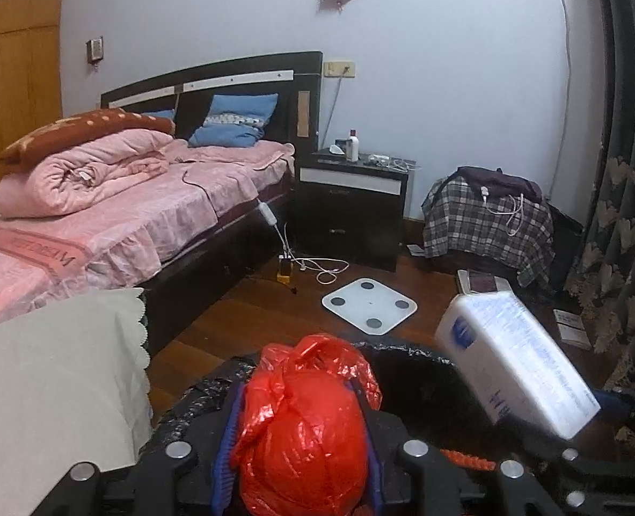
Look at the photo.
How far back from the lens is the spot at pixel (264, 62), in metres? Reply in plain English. Seen from the camera, the spot at pixel (264, 62) lies at a depth of 1.61 metres.
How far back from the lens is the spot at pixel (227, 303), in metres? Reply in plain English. Seen from the camera, the spot at pixel (227, 303) lies at a depth of 1.23 metres.
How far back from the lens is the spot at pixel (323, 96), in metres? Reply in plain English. Seen from the camera, the spot at pixel (323, 96) lies at a depth of 1.62 metres.
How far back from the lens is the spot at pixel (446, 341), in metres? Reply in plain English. Seen from the camera, the spot at pixel (446, 341) lies at a depth of 0.17 metres.
